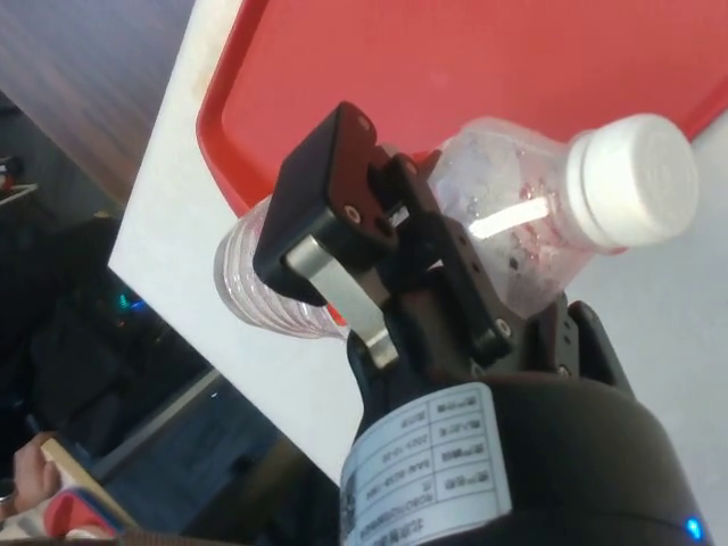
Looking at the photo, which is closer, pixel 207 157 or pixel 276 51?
pixel 276 51

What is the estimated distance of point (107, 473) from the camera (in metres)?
1.488

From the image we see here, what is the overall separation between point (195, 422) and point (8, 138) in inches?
42.62

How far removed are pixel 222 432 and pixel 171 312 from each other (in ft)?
5.763

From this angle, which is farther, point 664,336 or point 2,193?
point 2,193

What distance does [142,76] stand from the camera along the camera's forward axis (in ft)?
1.914

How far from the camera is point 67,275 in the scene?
171.4cm

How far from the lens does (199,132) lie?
52.2 centimetres

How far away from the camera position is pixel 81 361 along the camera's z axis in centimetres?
146.8

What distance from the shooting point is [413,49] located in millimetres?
421

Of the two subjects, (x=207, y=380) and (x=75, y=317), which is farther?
(x=207, y=380)

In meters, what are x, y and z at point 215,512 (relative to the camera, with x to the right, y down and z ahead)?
(-0.373, 0.563, 1.729)

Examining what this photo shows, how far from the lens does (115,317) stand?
146.2cm

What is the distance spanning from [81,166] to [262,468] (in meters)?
1.341

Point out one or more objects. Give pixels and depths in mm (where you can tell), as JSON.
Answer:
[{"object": "clear plastic bottle", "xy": [501, 217]}, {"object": "red tray", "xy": [455, 58], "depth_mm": 410}]

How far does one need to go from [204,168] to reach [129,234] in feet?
0.465

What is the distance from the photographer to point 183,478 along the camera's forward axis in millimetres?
2630

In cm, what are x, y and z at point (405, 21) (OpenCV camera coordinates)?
(2.4, -15.8, 41.5)
